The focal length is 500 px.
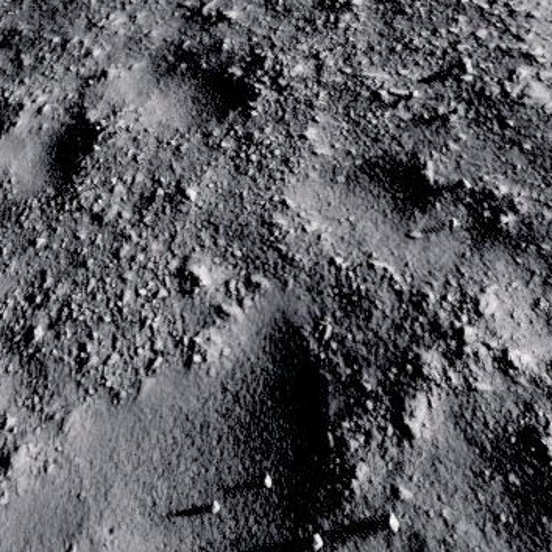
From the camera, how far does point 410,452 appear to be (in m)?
1.80

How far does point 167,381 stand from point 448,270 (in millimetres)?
1261

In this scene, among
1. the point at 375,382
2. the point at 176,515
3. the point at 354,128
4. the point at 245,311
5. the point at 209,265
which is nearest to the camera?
the point at 176,515

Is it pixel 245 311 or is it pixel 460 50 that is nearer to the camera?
pixel 245 311

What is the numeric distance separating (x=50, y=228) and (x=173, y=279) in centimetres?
91

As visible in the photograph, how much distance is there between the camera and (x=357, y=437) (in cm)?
184

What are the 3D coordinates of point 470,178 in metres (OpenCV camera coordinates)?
(0.86, -0.43, 2.52)

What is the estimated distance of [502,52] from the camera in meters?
3.02

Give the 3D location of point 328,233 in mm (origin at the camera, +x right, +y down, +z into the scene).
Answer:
(222, -189, 2430)

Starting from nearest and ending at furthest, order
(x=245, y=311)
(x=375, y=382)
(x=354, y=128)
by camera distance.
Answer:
(x=375, y=382) → (x=245, y=311) → (x=354, y=128)

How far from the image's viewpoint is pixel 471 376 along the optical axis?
195 cm

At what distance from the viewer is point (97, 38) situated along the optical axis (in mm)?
3916

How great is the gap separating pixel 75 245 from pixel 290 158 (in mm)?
1252

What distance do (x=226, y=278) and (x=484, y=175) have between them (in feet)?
4.14

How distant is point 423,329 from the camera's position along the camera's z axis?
2.08 meters

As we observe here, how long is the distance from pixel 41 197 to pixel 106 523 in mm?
1992

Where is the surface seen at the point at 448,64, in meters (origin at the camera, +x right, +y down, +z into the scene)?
(0.90, -1.14, 3.03)

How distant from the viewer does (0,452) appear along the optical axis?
193cm

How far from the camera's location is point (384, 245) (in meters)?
2.35

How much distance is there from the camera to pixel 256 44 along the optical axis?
11.4 feet

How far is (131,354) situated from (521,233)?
5.70 ft

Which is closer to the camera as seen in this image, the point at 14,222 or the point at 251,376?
the point at 251,376

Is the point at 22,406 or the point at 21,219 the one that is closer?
the point at 22,406
